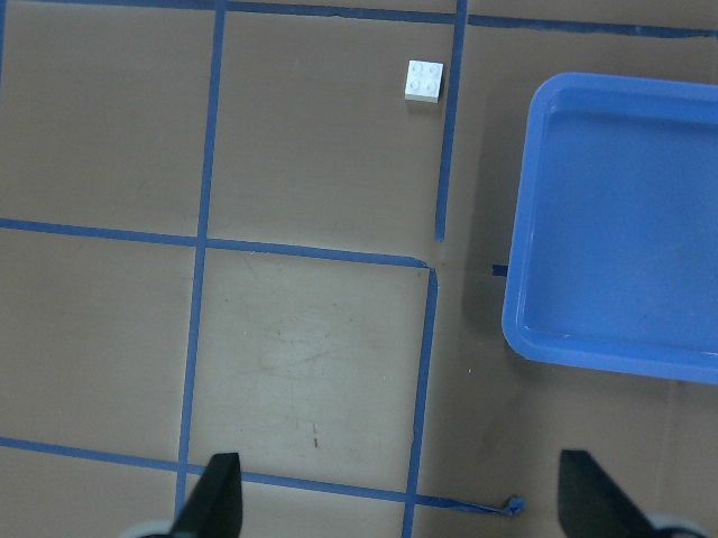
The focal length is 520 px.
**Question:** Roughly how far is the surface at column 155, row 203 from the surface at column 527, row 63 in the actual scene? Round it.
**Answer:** 0.40 meters

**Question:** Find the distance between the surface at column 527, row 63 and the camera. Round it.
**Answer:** 0.50 meters

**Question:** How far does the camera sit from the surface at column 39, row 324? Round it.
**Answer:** 0.56 meters

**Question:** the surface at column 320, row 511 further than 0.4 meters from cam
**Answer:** yes

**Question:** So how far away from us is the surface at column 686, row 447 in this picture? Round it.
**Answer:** 0.50 meters

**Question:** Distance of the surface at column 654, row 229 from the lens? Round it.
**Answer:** 0.50 meters

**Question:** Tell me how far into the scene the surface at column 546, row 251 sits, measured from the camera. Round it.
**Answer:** 0.51 meters

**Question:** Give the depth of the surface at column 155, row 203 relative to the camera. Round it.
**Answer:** 0.54 meters

